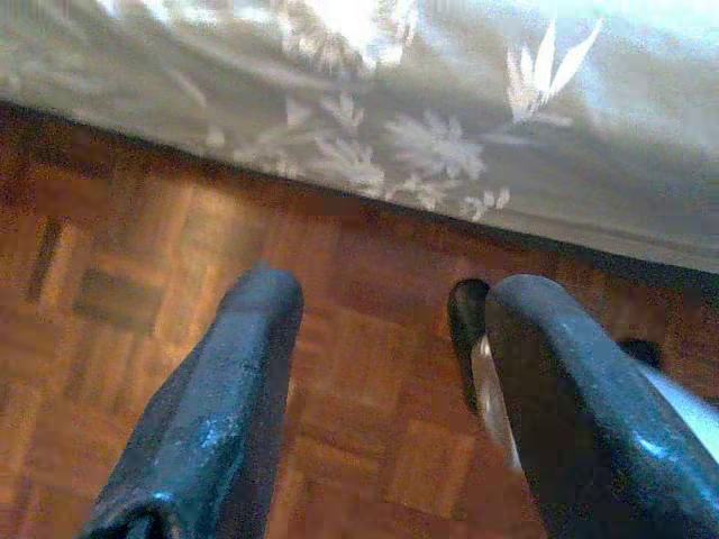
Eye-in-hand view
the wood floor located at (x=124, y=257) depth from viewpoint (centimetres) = 67
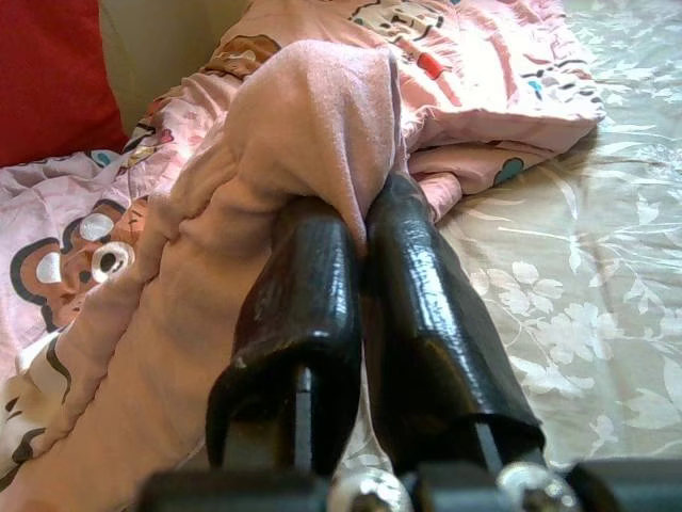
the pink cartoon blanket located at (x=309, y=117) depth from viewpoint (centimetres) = 7
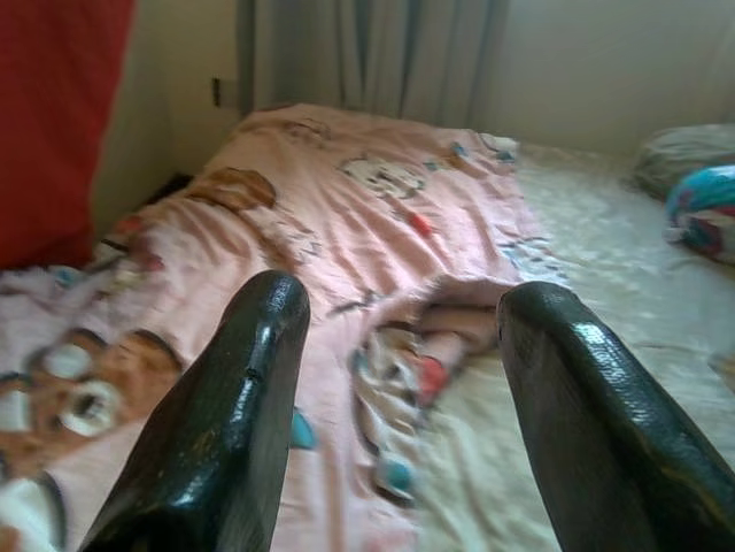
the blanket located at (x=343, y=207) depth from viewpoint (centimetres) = 86
